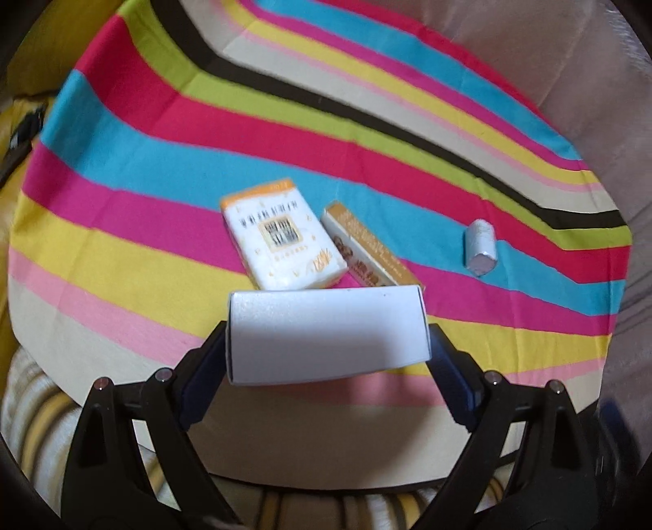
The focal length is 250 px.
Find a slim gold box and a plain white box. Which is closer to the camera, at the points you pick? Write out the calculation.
Slim gold box: pixel (367, 249), depth ≈ 14.6 cm
Plain white box: pixel (326, 326), depth ≈ 9.5 cm
Depths: 9.5 < 14.6
Closer to the camera: plain white box
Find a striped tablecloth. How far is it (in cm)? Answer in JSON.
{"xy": [122, 171], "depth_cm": 15.2}
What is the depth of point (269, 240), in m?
0.13
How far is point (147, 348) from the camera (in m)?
0.11
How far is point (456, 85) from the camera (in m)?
0.34
